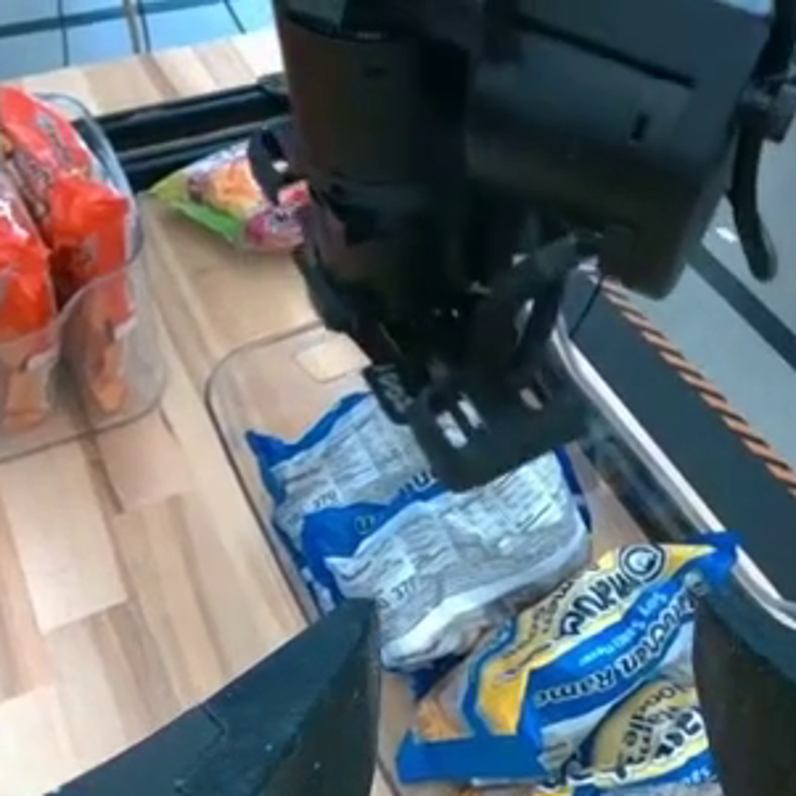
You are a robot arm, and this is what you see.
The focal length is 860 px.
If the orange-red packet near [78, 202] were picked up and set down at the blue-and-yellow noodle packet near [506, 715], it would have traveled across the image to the right.
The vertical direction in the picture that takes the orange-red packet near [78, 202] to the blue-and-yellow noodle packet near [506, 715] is down.
